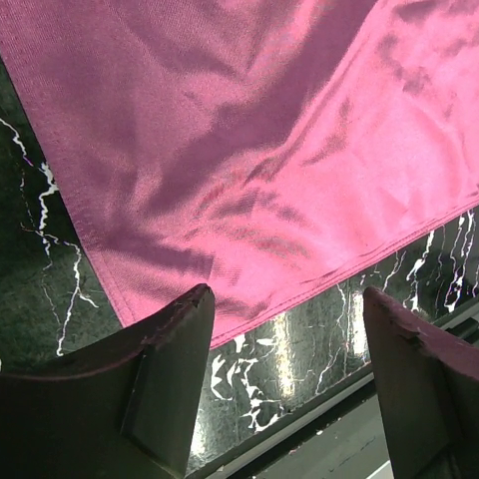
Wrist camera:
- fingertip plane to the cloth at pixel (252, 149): 7.5 centimeters
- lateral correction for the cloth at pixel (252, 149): left
